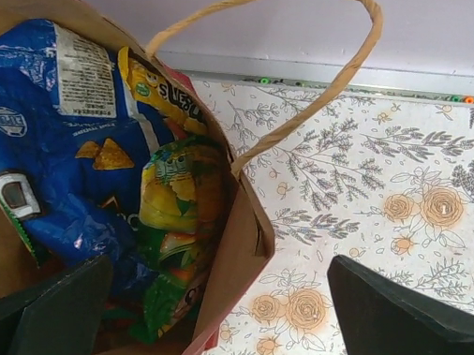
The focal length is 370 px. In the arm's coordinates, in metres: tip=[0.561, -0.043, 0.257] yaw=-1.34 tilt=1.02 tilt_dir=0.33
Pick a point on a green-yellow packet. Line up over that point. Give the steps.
Green-yellow packet: at (177, 207)
Spot straight below the gripper: (232, 262)
Offset right in the picture ≈ -0.046 m
Offset up in the picture ≈ 0.037 m
Picture right, in the arm's axes = (cos(yaw), sin(yaw)) = (cos(-1.34), sin(-1.34)) = (0.229, -0.973)
Picture up, in the arm's axes = (-sin(yaw), cos(yaw)) = (0.973, 0.229)
Move = offset right × picture right + offset up × picture up = -0.046 × (0.229, -0.973) + 0.037 × (0.973, 0.229) = (0.025, 0.053) m
Goal = tip + move = (0.561, -0.043) + (0.025, 0.053) = (0.586, 0.010) m
Distance to move = √(0.025² + 0.053²) = 0.059 m
Already lined up (within 0.02 m)? 0.059 ≥ 0.02, so no
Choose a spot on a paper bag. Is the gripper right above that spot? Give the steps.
Paper bag: at (239, 258)
Spot straight below the gripper: (232, 262)
Offset right in the picture ≈ 0.003 m
Offset up in the picture ≈ 0.001 m
Picture right, in the arm's axes = (cos(yaw), sin(yaw)) = (cos(-1.34), sin(-1.34)) = (0.229, -0.973)
Picture up, in the arm's axes = (-sin(yaw), cos(yaw)) = (0.973, 0.229)
Move = offset right × picture right + offset up × picture up = 0.003 × (0.229, -0.973) + 0.001 × (0.973, 0.229) = (0.002, -0.003) m
Goal = tip + move = (0.561, -0.043) + (0.002, -0.003) = (0.563, -0.046) m
Distance to move = √(0.002² + (-0.003)²) = 0.004 m
Lined up (within 0.02 m)? 0.004 < 0.02, so yes
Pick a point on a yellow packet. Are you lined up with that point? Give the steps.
Yellow packet: at (155, 83)
Spot straight below the gripper: (232, 262)
Offset right in the picture ≈ -0.087 m
Offset up in the picture ≈ 0.163 m
Picture right, in the arm's axes = (cos(yaw), sin(yaw)) = (cos(-1.34), sin(-1.34)) = (0.229, -0.973)
Picture up, in the arm's axes = (-sin(yaw), cos(yaw)) = (0.973, 0.229)
Move = offset right × picture right + offset up × picture up = -0.087 × (0.229, -0.973) + 0.163 × (0.973, 0.229) = (0.139, 0.122) m
Goal = tip + move = (0.561, -0.043) + (0.139, 0.122) = (0.700, 0.079) m
Distance to move = √(0.139² + 0.122²) = 0.185 m
Lined up (within 0.02 m)? 0.185 ≥ 0.02, so no
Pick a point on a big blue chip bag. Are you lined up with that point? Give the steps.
Big blue chip bag: at (39, 135)
Spot straight below the gripper: (232, 262)
Offset right in the picture ≈ -0.157 m
Offset up in the picture ≈ 0.096 m
Picture right, in the arm's axes = (cos(yaw), sin(yaw)) = (cos(-1.34), sin(-1.34)) = (0.229, -0.973)
Picture up, in the arm's axes = (-sin(yaw), cos(yaw)) = (0.973, 0.229)
Move = offset right × picture right + offset up × picture up = -0.157 × (0.229, -0.973) + 0.096 × (0.973, 0.229) = (0.057, 0.175) m
Goal = tip + move = (0.561, -0.043) + (0.057, 0.175) = (0.618, 0.132) m
Distance to move = √(0.057² + 0.175²) = 0.184 m
Lined up (within 0.02 m)? 0.184 ≥ 0.02, so no
